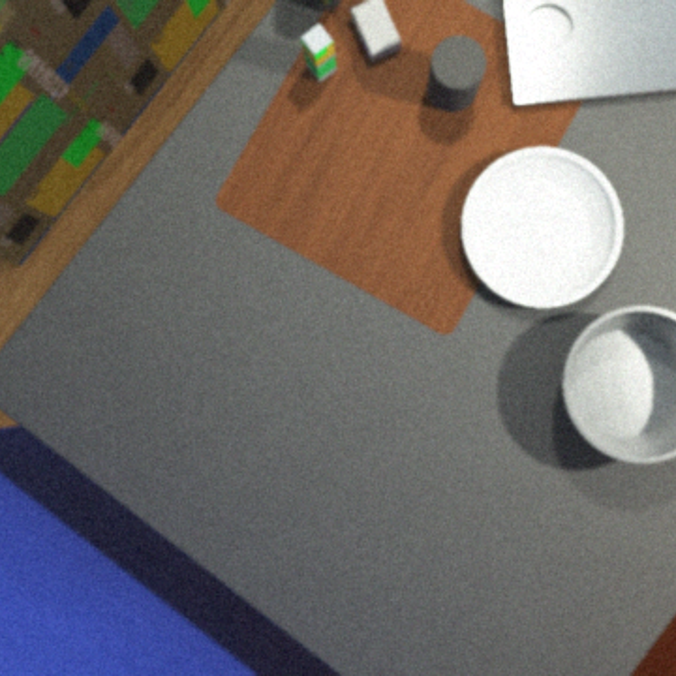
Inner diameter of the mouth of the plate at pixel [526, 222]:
12.3cm
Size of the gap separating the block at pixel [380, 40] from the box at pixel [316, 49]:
2.9cm
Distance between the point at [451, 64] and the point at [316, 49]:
10.6cm
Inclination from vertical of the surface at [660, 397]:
90 deg
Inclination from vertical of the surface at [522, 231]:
90 deg
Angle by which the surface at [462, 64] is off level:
0 deg
